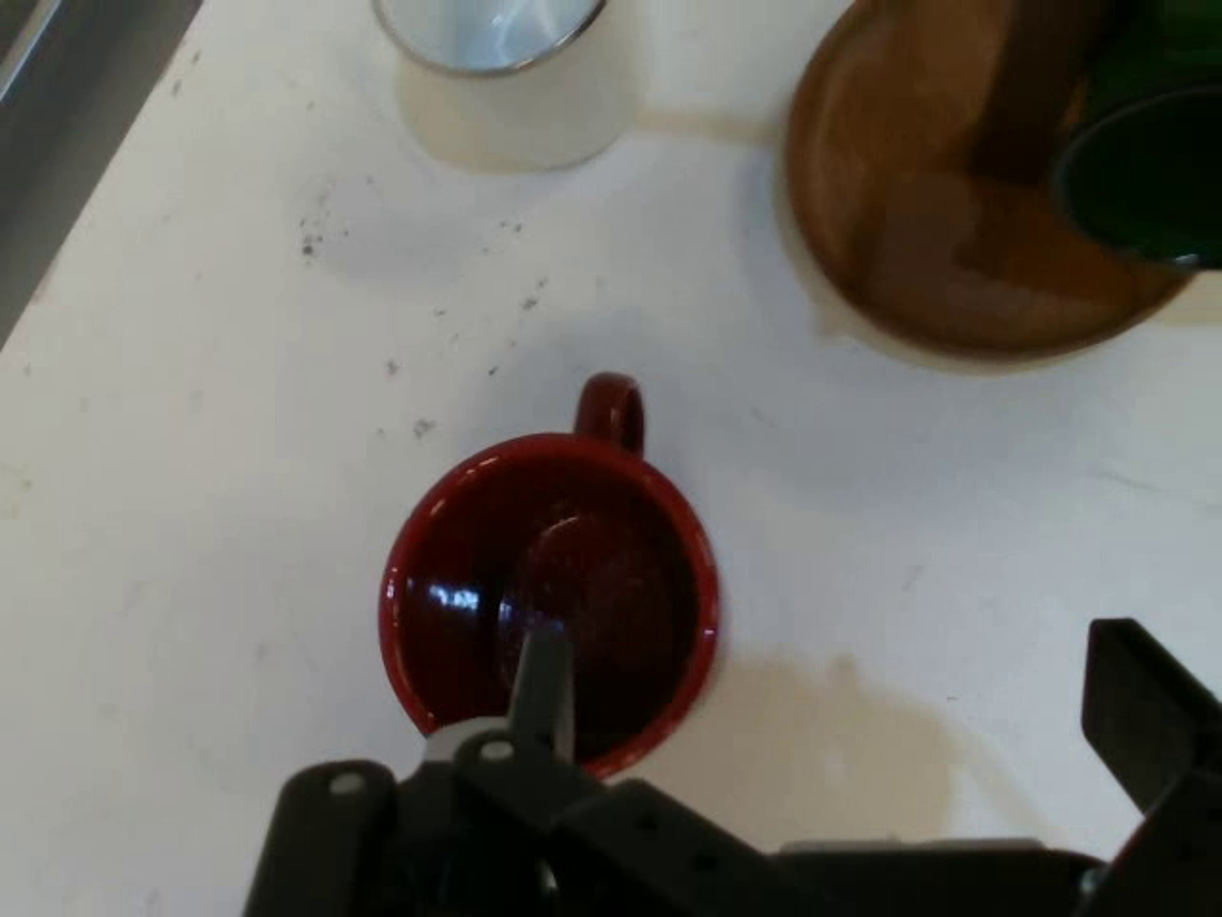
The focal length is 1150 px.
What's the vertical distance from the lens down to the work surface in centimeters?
40.6 cm.
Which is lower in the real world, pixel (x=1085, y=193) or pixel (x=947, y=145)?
Pixel (x=947, y=145).
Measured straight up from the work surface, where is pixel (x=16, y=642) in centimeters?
0.0 cm.
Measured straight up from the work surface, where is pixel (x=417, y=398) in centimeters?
0.0 cm.
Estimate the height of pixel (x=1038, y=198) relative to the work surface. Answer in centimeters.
1.7 cm.
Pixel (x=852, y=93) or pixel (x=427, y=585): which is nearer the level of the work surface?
Pixel (x=852, y=93).
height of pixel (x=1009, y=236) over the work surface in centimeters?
1.6 cm.
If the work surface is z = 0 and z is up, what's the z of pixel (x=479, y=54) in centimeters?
1.7 cm.
